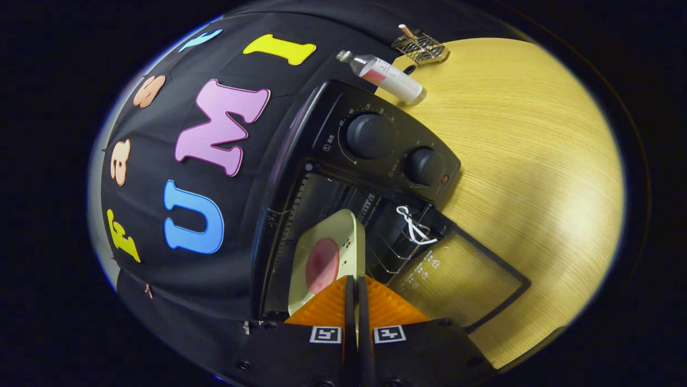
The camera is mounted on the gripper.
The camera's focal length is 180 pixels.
The depth of the toaster oven at (349, 179) is 14.1 cm.
The Euclidean distance from the bottle at (386, 75) to the toaster oven at (349, 179) measures 27.8 cm.
As the crow flies, the point at (391, 136) to the point at (370, 109) is 2.9 cm.
From the lens, the point at (223, 314) is about 64.7 cm away.
